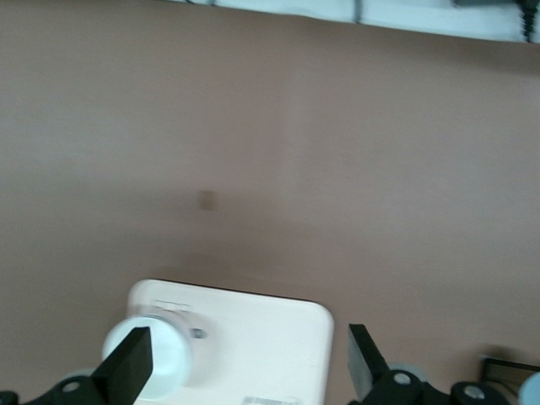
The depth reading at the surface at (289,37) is 474 millimetres.
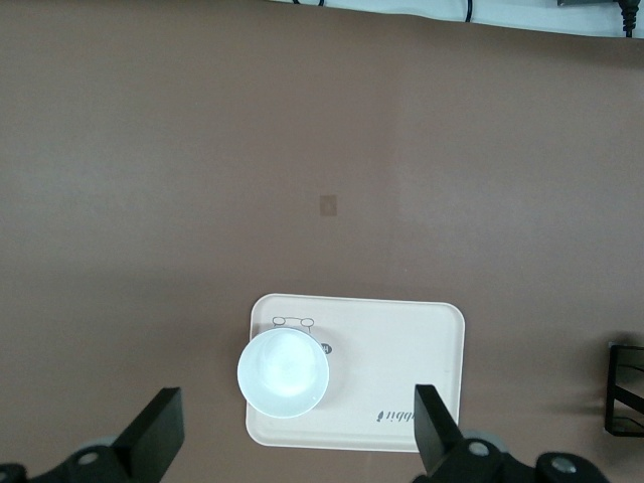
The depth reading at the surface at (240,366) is 506 millimetres.
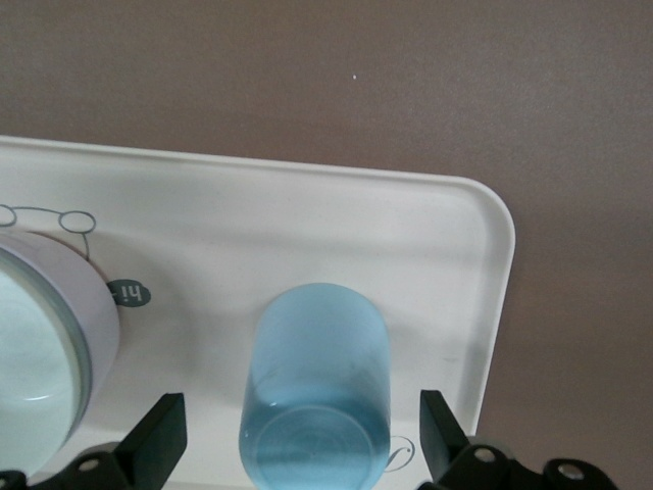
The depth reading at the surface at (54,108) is 191 millimetres.
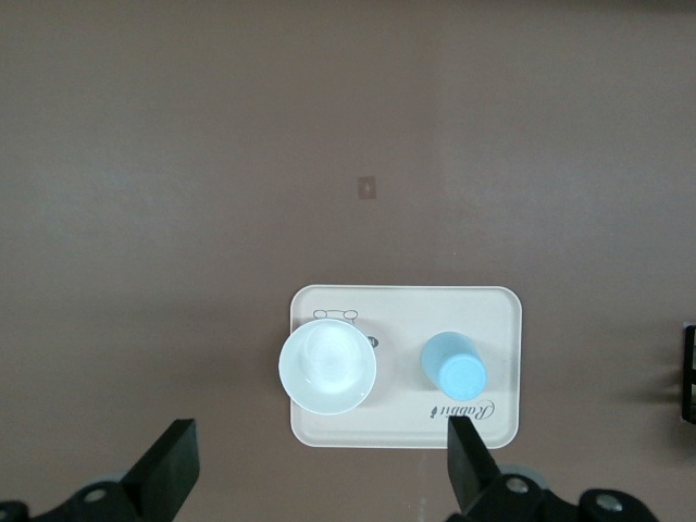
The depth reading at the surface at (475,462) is 117 millimetres.
